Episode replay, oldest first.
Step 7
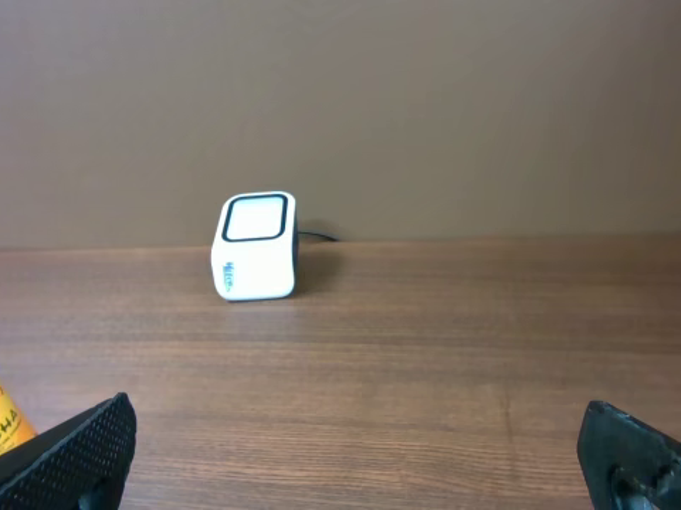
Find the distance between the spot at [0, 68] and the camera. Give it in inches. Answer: ~23.9 inches
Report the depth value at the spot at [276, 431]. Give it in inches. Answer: ~13.4 inches
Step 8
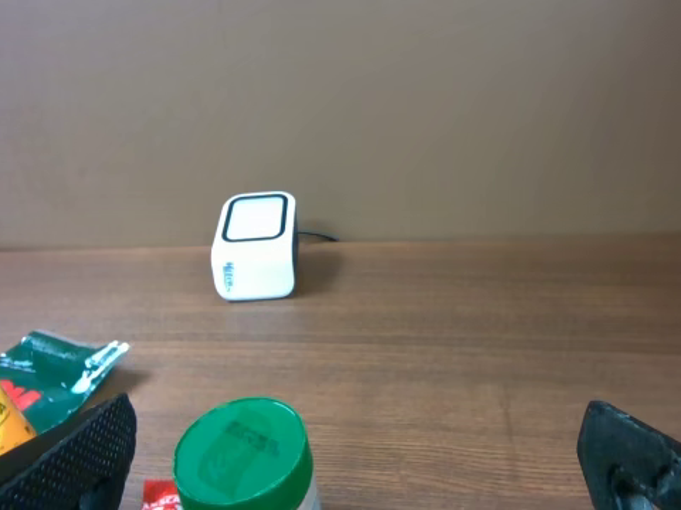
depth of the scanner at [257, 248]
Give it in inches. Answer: ~19.8 inches
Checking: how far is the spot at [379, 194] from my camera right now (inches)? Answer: ~24.1 inches
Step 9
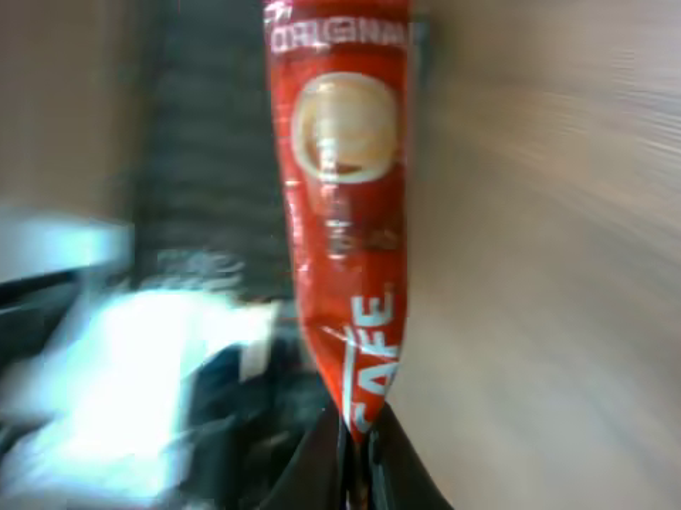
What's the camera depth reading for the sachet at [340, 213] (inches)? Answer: ~2.8 inches
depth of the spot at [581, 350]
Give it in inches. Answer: ~7.8 inches
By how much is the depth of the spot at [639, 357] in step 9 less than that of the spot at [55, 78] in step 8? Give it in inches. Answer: 16.7 inches
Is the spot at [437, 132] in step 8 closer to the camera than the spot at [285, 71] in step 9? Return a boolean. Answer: false
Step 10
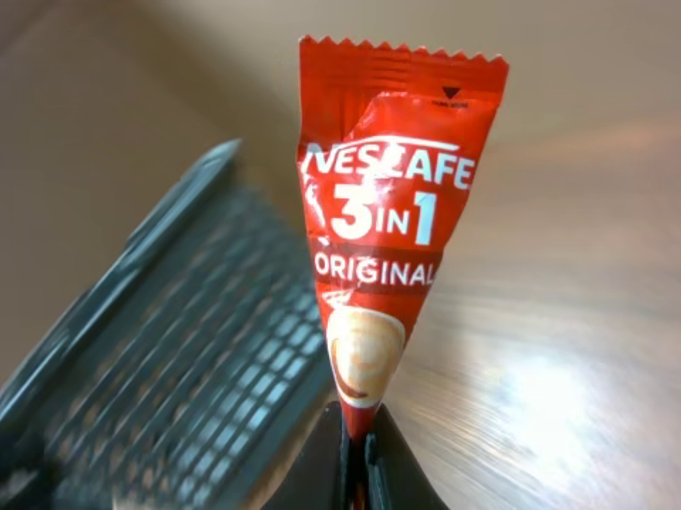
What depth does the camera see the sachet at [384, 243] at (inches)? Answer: ~3.0 inches
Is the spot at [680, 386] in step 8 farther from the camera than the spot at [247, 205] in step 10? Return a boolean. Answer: false
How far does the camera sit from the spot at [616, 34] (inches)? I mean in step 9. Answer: ~8.0 inches
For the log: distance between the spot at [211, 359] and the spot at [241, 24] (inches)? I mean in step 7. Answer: ~15.1 inches
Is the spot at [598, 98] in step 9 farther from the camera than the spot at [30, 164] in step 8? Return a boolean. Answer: false
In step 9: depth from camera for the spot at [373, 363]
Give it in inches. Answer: ~3.0 inches
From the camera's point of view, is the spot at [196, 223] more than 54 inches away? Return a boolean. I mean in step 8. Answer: false
